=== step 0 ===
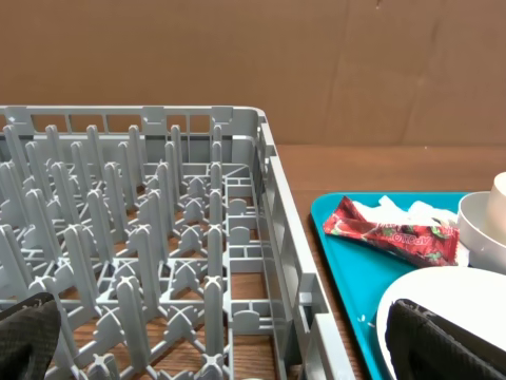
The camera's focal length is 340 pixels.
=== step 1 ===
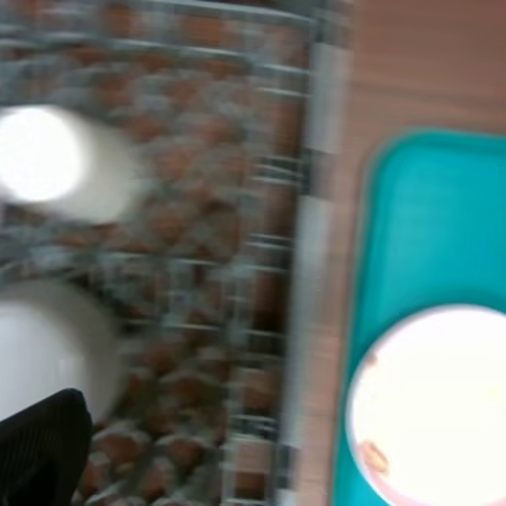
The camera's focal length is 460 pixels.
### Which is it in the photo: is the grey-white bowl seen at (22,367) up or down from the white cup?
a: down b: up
a

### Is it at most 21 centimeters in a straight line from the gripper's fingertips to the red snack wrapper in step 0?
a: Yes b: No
b

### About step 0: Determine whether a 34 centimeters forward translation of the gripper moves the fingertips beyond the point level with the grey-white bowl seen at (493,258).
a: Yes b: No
a

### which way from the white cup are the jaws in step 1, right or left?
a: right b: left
a

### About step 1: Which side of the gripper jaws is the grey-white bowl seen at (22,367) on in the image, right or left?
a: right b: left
b

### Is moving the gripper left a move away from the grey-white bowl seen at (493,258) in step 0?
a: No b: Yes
b

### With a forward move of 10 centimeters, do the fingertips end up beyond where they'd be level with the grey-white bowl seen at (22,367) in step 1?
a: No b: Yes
a

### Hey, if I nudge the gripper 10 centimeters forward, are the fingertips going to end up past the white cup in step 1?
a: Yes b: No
b

